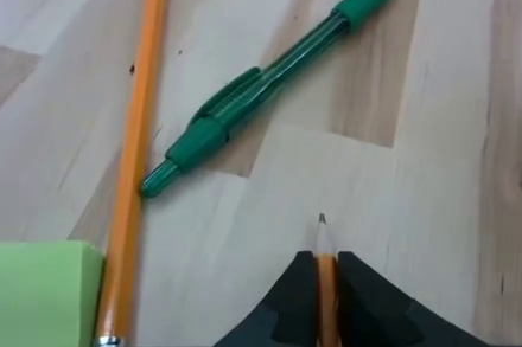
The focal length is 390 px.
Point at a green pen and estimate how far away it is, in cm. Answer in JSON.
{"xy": [226, 113], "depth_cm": 11.5}
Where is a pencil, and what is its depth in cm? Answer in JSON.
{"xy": [116, 294], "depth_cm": 9.6}
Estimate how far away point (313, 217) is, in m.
0.12
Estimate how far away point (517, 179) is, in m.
0.12
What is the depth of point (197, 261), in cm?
10.7
